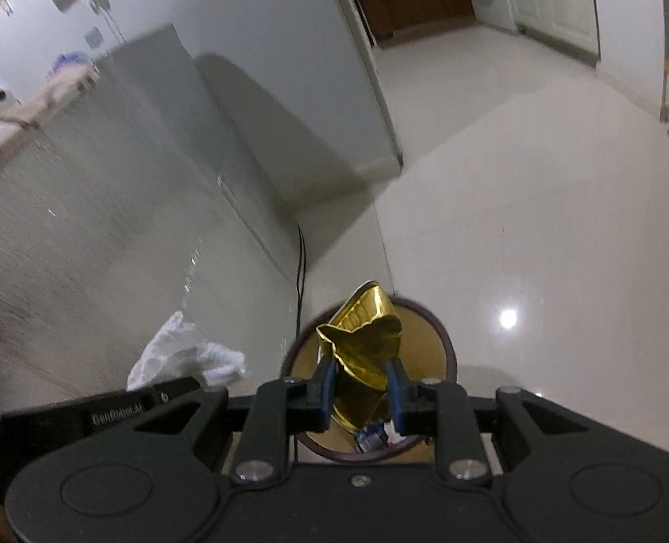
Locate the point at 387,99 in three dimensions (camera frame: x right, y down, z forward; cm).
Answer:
(24.1, -83.3, 161.3)

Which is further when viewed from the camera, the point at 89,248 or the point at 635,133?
the point at 635,133

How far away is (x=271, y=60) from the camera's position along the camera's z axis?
0.870m

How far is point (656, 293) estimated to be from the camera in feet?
1.831

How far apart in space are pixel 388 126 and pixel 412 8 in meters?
2.116

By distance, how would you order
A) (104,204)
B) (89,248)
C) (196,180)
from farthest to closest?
(196,180) > (104,204) > (89,248)

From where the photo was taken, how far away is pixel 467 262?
2.710 feet

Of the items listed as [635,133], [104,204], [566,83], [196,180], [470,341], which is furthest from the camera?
[566,83]

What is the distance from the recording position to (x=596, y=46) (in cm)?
107.0

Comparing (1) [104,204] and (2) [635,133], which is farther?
(2) [635,133]

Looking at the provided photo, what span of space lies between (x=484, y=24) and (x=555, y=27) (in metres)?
0.968

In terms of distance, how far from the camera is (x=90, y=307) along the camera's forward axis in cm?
34.6

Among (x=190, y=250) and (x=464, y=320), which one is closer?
(x=190, y=250)

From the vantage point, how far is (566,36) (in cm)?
126.1

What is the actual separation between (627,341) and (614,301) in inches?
3.91

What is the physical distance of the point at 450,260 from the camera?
2.787 ft

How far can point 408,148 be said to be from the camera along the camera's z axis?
124.7cm

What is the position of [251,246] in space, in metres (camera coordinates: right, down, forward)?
(-0.180, -0.054, 0.780)

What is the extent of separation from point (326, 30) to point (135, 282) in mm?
797

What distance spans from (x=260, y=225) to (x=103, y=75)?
1.681 ft

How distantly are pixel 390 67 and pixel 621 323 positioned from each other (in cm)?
194.8

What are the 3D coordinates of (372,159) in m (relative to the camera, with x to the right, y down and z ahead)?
(0.118, -0.358, 1.119)

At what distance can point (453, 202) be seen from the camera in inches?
38.43
